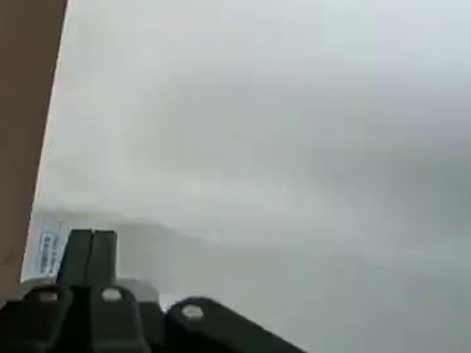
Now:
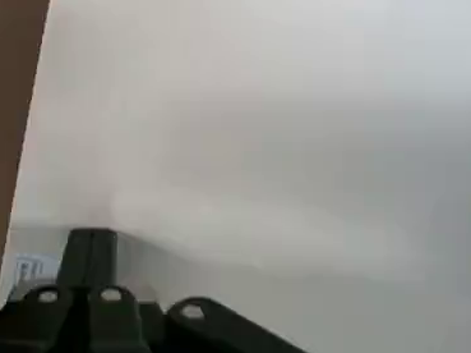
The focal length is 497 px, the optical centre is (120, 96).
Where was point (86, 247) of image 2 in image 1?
on the gripper
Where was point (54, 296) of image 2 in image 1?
on the gripper
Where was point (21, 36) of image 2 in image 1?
[26, 26]
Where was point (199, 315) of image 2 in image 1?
on the gripper
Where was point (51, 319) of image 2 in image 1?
on the gripper
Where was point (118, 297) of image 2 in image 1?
on the gripper
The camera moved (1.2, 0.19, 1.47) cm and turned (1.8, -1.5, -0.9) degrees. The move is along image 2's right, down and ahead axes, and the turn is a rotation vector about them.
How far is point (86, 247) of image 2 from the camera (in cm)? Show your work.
Match in image 1: it moves with the camera, so can't triangulate
Estimated depth ≈ 13.7 cm
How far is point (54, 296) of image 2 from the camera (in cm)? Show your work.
Match in image 1: it moves with the camera, so can't triangulate
Estimated depth ≈ 11.0 cm
